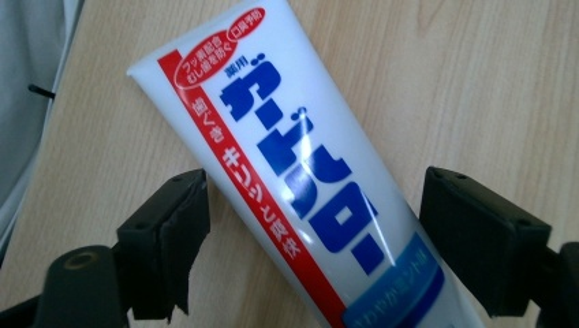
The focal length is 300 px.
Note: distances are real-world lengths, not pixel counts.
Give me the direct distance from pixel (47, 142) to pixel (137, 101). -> 3.5 centimetres.
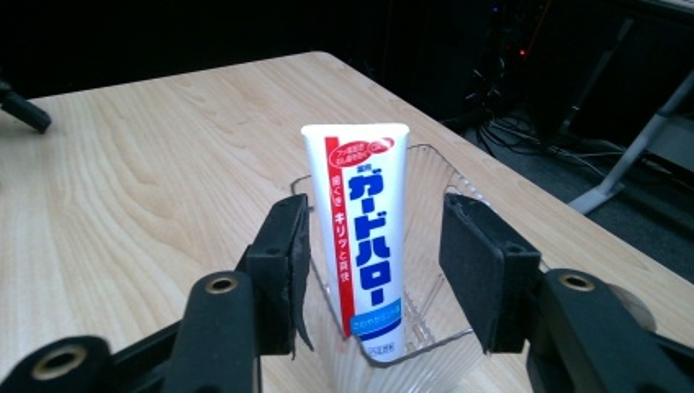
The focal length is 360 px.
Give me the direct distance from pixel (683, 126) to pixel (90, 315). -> 179.9 centimetres.
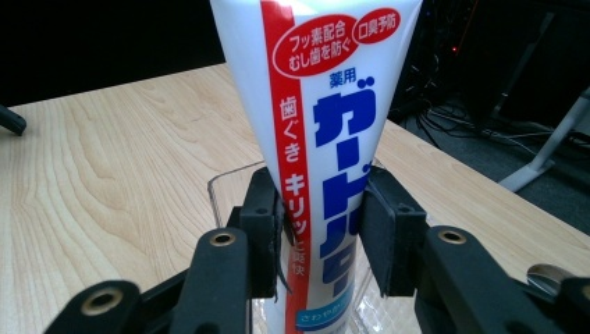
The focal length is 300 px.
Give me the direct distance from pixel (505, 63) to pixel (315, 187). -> 184.5 centimetres.
